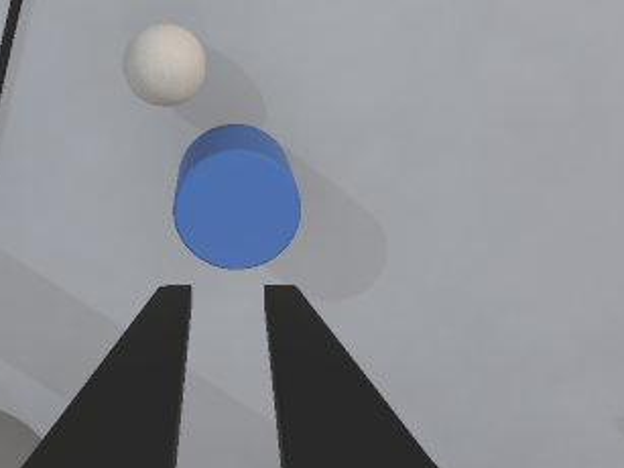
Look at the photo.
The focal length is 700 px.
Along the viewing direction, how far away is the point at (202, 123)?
0.279 metres
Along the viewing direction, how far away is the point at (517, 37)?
0.283 metres
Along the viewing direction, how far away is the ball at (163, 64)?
0.238 metres
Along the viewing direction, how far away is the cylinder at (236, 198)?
0.252 metres
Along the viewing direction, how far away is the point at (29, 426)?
0.325 metres
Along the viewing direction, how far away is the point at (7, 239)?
0.288 metres
